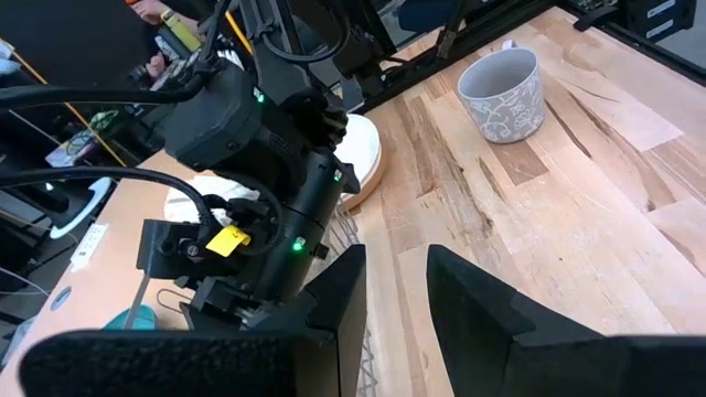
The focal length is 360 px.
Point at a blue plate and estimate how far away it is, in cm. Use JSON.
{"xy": [146, 320], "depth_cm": 68.7}
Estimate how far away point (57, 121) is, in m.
2.956
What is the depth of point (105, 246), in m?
1.121
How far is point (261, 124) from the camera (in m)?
0.223
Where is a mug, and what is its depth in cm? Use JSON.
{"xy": [499, 83], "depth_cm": 52.7}
